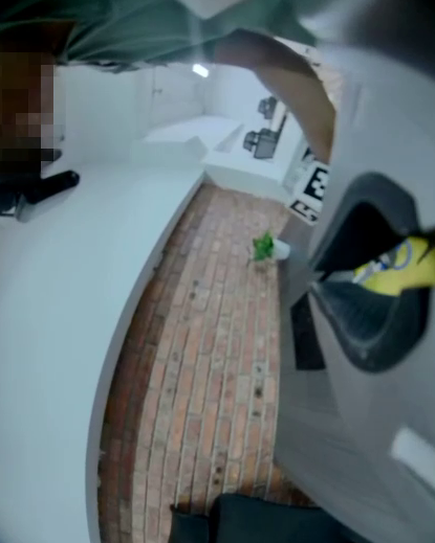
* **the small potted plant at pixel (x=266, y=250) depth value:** 765 millimeters
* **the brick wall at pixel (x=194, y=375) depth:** 543 millimeters
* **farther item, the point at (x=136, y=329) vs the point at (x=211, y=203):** the point at (x=211, y=203)
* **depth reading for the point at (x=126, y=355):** 552 millimeters
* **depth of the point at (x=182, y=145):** 1118 millimeters
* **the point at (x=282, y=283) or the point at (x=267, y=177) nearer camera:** the point at (x=282, y=283)
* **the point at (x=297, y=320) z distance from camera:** 426 millimeters
